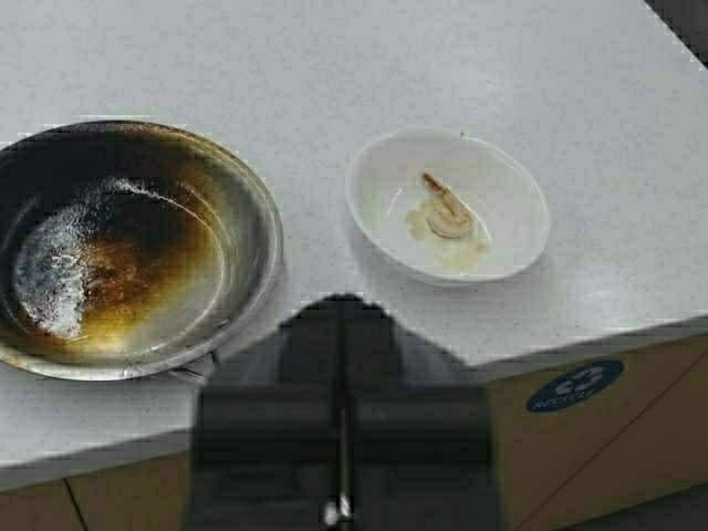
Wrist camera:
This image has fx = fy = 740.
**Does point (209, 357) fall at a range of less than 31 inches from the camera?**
yes

